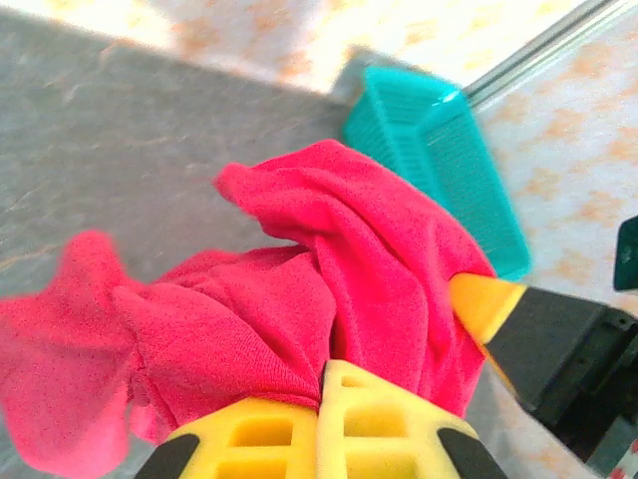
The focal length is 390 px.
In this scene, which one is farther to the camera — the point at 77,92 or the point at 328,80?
the point at 328,80

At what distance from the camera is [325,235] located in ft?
0.465

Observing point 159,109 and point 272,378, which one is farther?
point 159,109

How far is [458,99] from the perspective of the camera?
0.689 meters

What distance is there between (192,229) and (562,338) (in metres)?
0.363

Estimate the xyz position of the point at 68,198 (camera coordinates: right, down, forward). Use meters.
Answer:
(-0.237, -0.041, 0.375)

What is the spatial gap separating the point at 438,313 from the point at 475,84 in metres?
0.683

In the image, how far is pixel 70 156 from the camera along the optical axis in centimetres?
38.8

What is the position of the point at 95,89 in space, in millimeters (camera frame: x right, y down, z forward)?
(-239, -165, 425)

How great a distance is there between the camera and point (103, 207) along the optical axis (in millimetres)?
390

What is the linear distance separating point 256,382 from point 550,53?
2.402ft

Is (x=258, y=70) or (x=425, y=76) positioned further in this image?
(x=425, y=76)

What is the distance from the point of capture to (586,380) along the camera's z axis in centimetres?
17.6

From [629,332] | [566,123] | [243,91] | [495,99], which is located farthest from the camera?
[495,99]

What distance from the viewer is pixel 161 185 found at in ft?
1.422

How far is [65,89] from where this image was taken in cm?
40.6

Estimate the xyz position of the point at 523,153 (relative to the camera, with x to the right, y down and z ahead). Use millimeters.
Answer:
(357, -148, 662)

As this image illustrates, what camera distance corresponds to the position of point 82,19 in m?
0.432

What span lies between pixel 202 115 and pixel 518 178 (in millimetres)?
526

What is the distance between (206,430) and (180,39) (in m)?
0.526

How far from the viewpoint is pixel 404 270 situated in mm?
136

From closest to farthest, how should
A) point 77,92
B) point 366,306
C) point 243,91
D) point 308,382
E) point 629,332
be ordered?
point 308,382
point 366,306
point 629,332
point 77,92
point 243,91

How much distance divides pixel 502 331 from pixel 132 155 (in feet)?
1.307
